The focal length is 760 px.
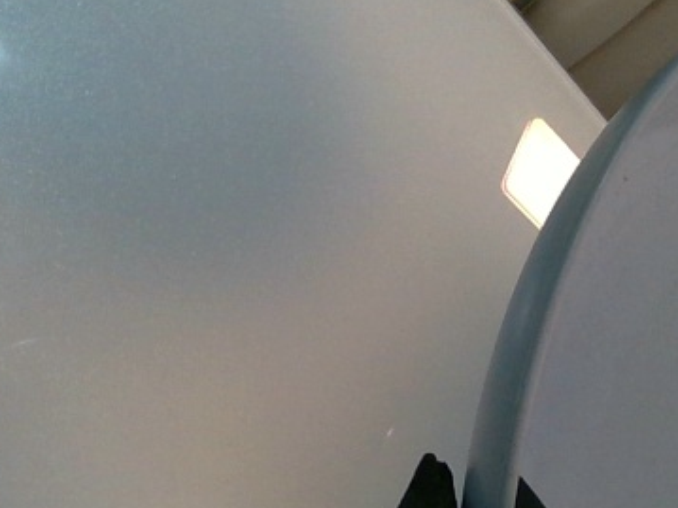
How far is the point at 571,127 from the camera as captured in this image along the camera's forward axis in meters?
0.586

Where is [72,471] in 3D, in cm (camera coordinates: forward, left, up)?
(33.1, 11.6, -9.5)

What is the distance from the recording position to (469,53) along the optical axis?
53.7 centimetres

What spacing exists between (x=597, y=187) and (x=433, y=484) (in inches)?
1.64

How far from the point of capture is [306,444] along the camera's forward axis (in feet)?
1.299

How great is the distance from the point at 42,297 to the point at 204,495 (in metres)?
0.119

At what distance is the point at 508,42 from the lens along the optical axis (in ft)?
1.849

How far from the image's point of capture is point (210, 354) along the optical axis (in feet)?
1.246

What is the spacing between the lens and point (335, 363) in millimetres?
418

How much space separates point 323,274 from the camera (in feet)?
1.405

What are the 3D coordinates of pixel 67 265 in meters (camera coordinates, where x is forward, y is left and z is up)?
(0.353, 0.123, -0.006)

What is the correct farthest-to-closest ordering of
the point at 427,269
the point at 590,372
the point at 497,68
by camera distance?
the point at 497,68 > the point at 427,269 > the point at 590,372

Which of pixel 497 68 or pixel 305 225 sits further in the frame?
pixel 497 68

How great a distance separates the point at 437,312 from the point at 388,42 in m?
0.178

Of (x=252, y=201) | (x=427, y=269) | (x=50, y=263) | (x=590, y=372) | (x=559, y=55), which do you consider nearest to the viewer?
(x=590, y=372)

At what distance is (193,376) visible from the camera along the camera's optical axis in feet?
1.221

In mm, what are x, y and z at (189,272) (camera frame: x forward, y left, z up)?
(385, 74, -10)

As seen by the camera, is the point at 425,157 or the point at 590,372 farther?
the point at 425,157

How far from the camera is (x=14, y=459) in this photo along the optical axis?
320 millimetres

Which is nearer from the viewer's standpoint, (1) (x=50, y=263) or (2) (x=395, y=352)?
(1) (x=50, y=263)

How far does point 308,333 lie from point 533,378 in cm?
33.1

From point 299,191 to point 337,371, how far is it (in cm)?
10.3

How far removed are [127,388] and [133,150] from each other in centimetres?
11.8
